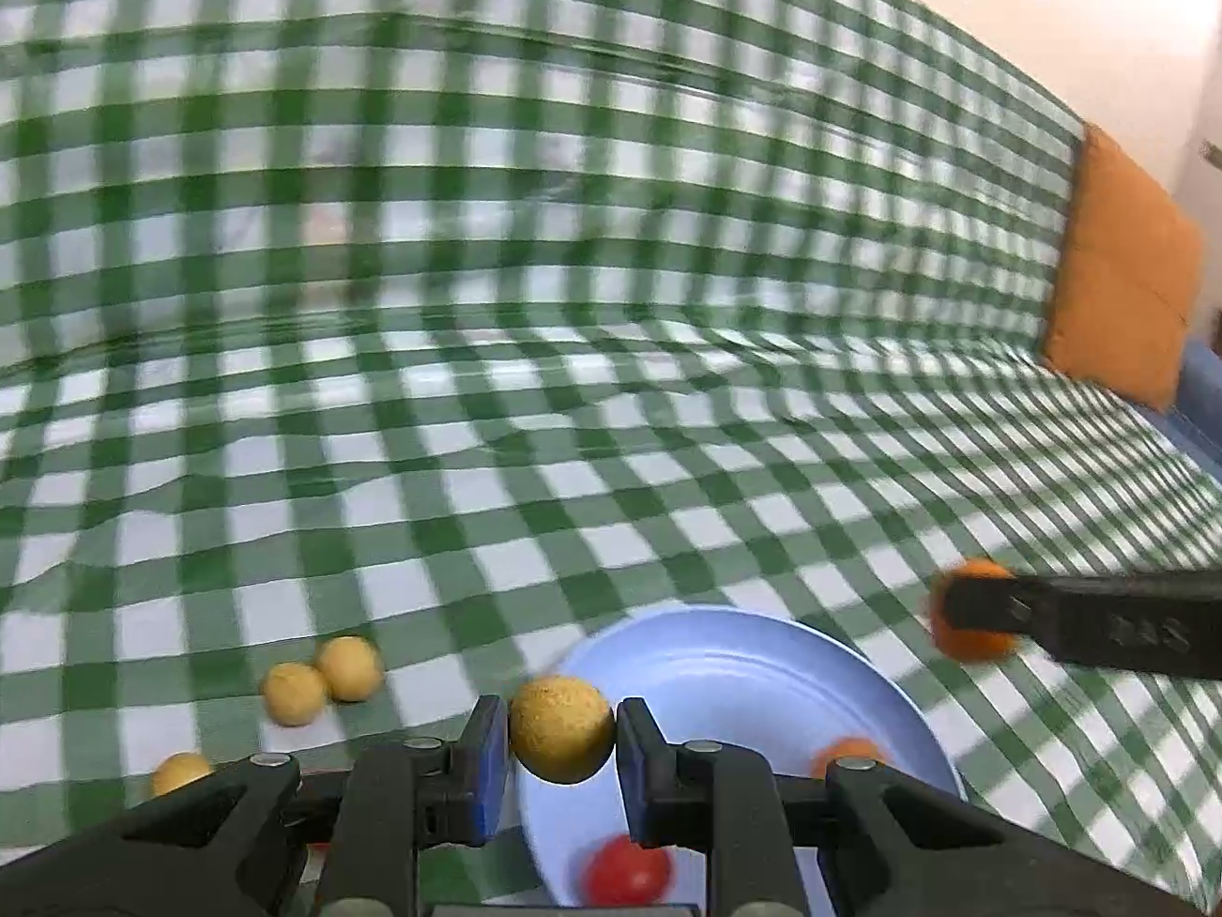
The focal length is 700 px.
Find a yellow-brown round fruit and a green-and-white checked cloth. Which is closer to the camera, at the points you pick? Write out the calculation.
Yellow-brown round fruit: at (561, 725), depth ≈ 13.4 cm
Green-and-white checked cloth: at (456, 293), depth ≈ 52.1 cm
Compare the depths: 13.4 < 52.1
Answer: yellow-brown round fruit
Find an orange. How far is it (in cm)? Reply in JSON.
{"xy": [962, 645], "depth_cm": 19.7}
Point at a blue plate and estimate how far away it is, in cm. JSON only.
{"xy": [774, 687], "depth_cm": 32.1}
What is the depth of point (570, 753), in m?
0.133
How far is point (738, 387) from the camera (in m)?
0.535
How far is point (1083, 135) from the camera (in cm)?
74.2
